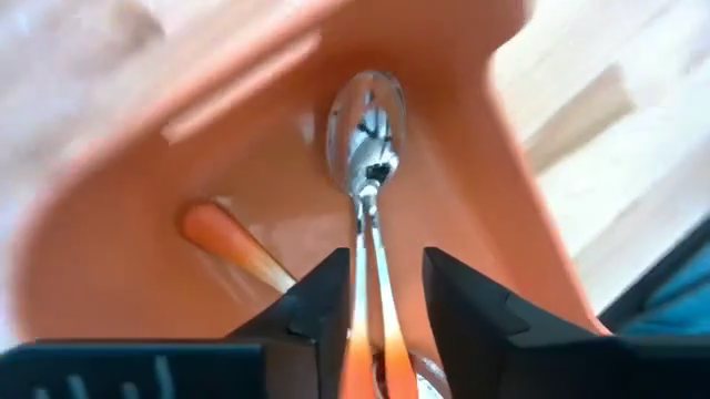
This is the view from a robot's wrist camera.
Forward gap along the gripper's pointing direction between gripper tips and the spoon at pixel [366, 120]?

Approximately 4.1 centimeters

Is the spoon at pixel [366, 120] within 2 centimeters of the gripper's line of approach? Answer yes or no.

No

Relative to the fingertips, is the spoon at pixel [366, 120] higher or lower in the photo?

Higher

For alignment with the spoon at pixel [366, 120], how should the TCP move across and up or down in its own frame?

0.7 centimeters left and 3.8 centimeters up

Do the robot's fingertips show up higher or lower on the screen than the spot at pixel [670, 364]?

Higher

